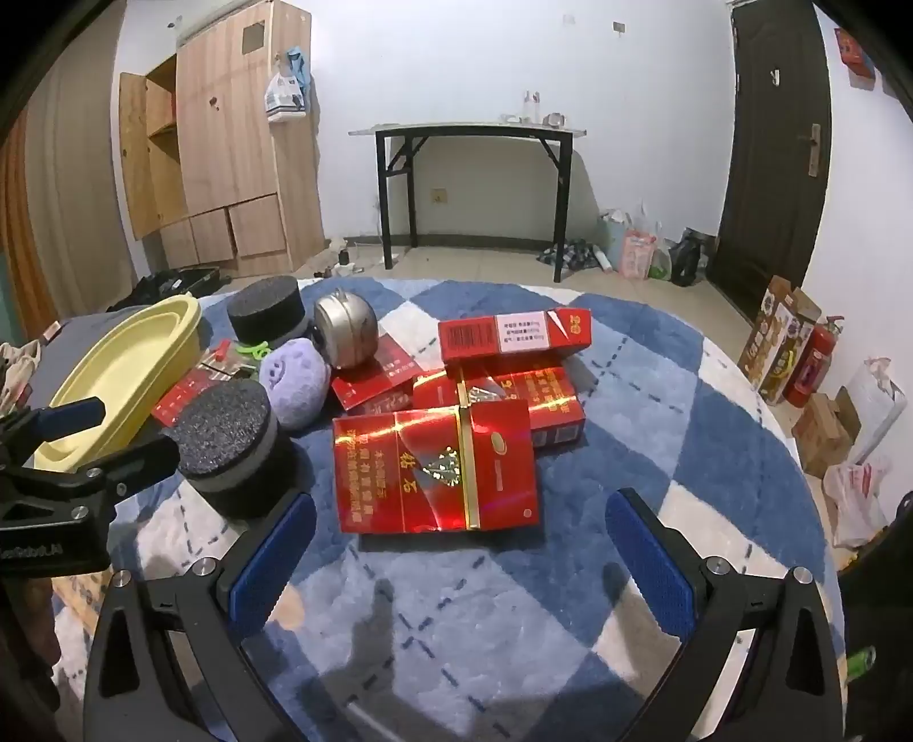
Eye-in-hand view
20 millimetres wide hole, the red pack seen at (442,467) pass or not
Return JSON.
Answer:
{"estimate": false}
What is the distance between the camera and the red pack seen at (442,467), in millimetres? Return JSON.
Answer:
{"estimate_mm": 149}
